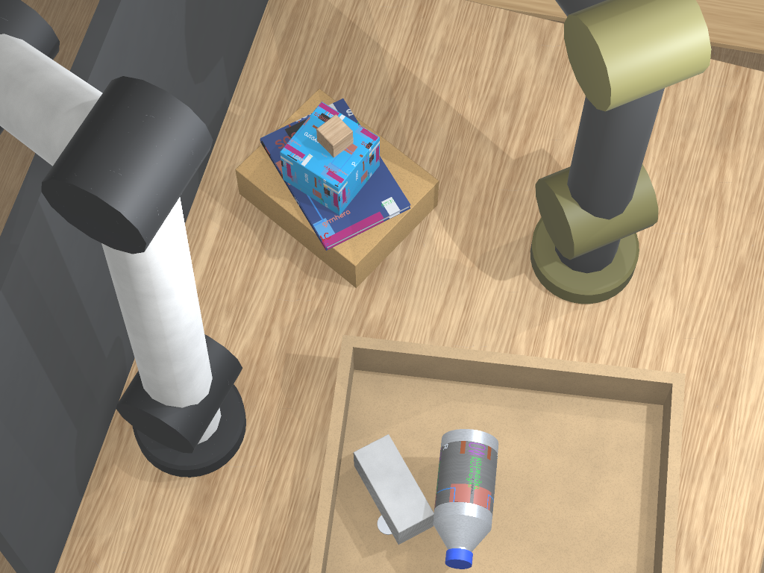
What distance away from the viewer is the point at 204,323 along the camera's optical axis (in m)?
2.089

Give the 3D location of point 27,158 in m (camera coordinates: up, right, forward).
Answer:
(0.219, -0.607, 2.929)

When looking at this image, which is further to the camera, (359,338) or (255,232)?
(255,232)

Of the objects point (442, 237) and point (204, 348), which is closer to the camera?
point (204, 348)

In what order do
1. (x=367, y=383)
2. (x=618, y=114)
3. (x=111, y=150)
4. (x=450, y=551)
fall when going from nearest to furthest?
(x=111, y=150) → (x=618, y=114) → (x=450, y=551) → (x=367, y=383)

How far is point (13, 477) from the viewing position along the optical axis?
67.51 inches

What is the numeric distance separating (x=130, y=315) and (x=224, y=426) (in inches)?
15.02

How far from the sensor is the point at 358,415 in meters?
2.036

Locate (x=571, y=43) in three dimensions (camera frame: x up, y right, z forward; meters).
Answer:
(0.240, 0.187, 1.690)

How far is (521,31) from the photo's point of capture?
2.260 m

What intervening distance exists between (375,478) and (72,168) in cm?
69.9

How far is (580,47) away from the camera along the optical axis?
166.9 cm

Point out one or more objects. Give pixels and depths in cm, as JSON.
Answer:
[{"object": "bottle", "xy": [465, 492], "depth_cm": 190.3}, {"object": "cube", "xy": [334, 136], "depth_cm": 199.3}]

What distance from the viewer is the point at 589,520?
198.3 centimetres

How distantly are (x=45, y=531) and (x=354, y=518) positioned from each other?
1.156ft

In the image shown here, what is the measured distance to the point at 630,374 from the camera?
6.497 ft

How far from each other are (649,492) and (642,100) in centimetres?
52.0

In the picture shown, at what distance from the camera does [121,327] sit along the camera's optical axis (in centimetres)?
197.1
